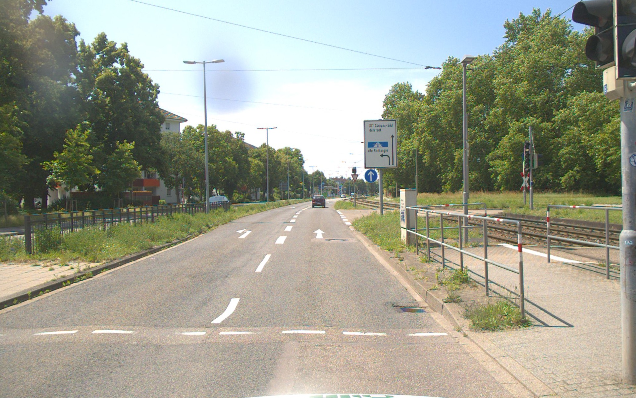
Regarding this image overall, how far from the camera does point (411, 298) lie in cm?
812

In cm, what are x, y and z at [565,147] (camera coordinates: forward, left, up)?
(6783, -3073, 585)

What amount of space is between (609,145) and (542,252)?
4938 cm

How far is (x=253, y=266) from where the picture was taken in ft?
37.8

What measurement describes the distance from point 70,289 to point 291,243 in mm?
8446

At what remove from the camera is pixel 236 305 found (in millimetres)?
7410

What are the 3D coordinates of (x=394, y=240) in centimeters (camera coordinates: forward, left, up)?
(1411, -186, -113)

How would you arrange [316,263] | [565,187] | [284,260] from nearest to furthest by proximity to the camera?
[316,263], [284,260], [565,187]

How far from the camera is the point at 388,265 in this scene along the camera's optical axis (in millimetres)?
11742

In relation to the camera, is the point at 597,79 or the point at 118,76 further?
the point at 597,79

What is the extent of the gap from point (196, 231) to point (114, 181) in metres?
27.5

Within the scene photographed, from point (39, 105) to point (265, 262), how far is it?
1454 inches

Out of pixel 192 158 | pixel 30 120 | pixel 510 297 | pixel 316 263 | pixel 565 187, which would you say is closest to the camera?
pixel 510 297

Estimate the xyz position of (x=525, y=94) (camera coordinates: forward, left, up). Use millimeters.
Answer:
(76300, -28853, 13736)

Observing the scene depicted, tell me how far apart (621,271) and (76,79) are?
2172 inches

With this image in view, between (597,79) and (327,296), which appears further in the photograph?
(597,79)

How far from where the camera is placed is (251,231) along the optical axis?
22007mm

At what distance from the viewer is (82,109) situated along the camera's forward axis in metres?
46.7

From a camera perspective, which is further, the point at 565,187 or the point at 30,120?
the point at 565,187

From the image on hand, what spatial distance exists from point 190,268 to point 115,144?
47.1 meters

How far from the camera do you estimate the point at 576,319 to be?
5985 mm

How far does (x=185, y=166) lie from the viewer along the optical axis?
247 ft

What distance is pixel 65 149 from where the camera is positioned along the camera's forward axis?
4303 cm
